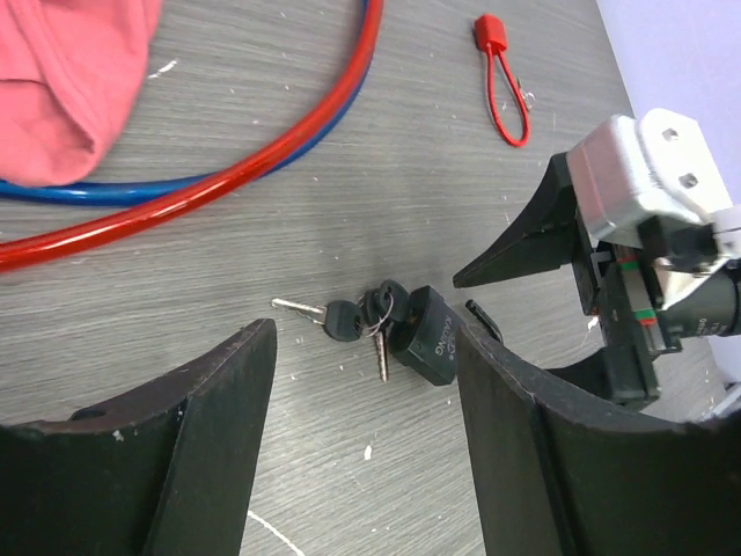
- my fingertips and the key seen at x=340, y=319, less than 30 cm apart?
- Yes
